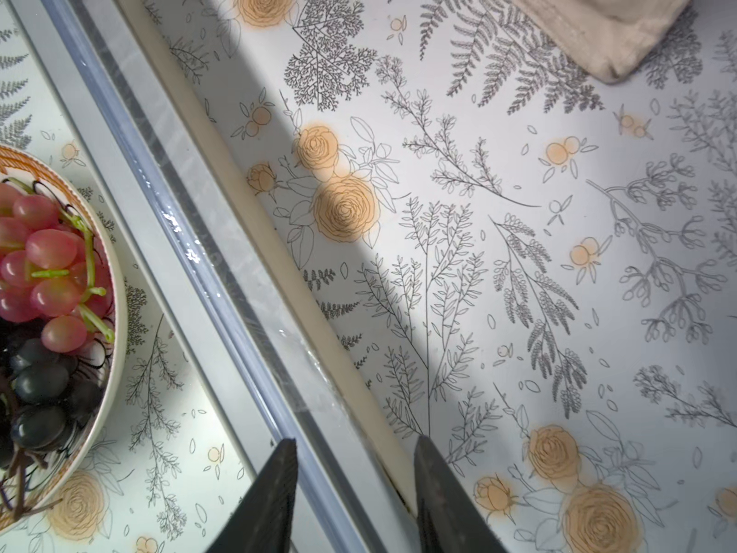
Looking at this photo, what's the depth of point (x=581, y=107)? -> Estimated at 7.8 in.
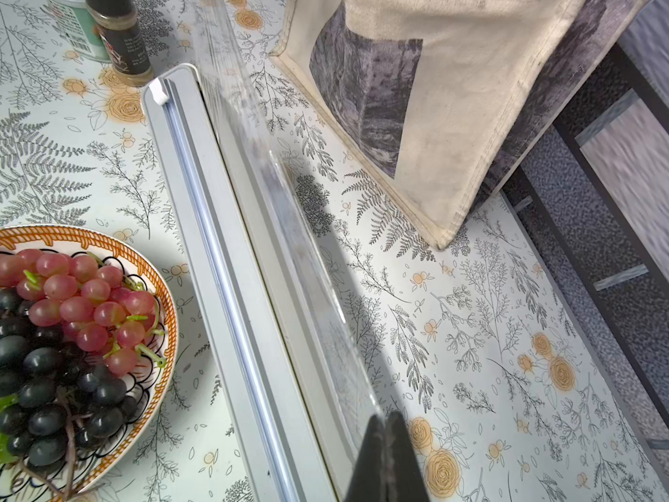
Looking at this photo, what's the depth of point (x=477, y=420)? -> Estimated at 13.3 in.
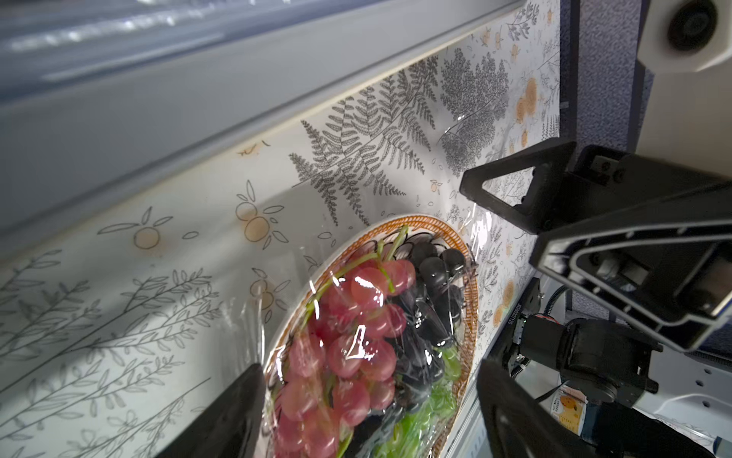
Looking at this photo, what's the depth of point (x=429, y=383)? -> Estimated at 6.5 in.
